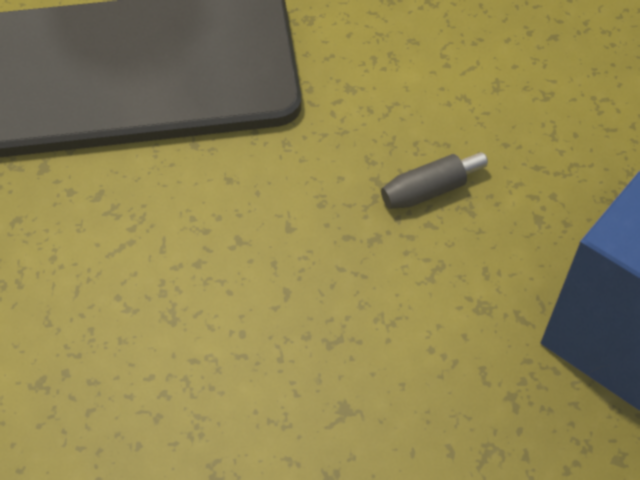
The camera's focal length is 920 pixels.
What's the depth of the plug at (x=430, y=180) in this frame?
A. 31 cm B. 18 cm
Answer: A.
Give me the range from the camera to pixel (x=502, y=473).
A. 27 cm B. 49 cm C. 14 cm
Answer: A.
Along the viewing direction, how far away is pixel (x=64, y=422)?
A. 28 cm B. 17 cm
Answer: A.
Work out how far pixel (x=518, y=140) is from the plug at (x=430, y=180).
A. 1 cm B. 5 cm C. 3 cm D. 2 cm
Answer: B.
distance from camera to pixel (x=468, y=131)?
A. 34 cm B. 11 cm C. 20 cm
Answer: A.
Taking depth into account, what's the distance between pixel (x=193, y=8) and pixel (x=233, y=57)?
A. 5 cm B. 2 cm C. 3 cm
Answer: C.
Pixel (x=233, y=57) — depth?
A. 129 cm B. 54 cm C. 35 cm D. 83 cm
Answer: C.
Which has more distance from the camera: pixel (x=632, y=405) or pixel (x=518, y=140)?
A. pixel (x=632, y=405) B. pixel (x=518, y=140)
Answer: B.
